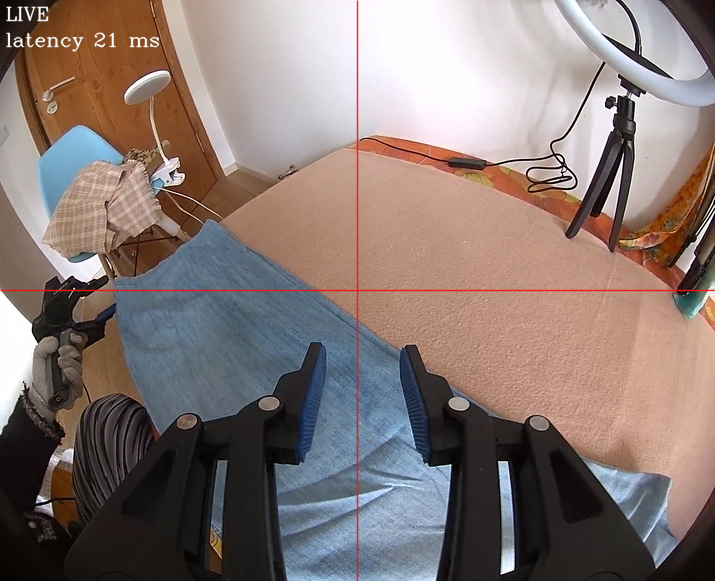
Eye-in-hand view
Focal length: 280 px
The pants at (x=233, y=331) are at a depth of 26.9 cm.
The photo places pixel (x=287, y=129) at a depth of 86.7 cm.
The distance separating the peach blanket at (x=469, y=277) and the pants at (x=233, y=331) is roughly 25.8 cm.
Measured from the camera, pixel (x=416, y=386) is 8.8 cm away.
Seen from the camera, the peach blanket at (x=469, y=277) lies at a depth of 27.4 cm.
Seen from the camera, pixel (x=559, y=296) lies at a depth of 23.7 cm.
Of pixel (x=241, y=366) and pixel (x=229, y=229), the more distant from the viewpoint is pixel (x=229, y=229).
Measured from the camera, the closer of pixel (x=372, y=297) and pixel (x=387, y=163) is pixel (x=372, y=297).
